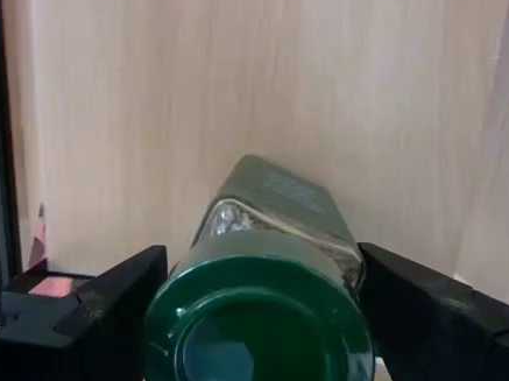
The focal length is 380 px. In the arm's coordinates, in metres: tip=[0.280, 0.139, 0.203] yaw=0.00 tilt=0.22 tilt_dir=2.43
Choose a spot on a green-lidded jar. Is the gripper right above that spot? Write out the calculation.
Green-lidded jar: pixel (255, 332)
Going straight down, the gripper lands at: (263, 260)
Gap right in the picture ≈ 0.002 m
Gap up in the picture ≈ 0.001 m
Picture right, in the arm's axes = (cos(yaw), sin(yaw)) = (cos(0.00), sin(0.00)) = (1.000, 0.000)
Picture up, in the arm's axes = (-sin(yaw), cos(yaw)) = (0.000, 1.000)
Move = gap right * picture right + gap up * picture up = 0.002 * (1.000, 0.000) + 0.001 * (0.000, 1.000) = (0.002, 0.001) m
New position = tip + move = (0.280, 0.139) + (0.002, 0.001) = (0.282, 0.140) m
Length of the move = sqrt(0.002^2 + 0.001^2) = 0.002 m
Lined up (within 0.02 m)? 0.002 < 0.02, so yes
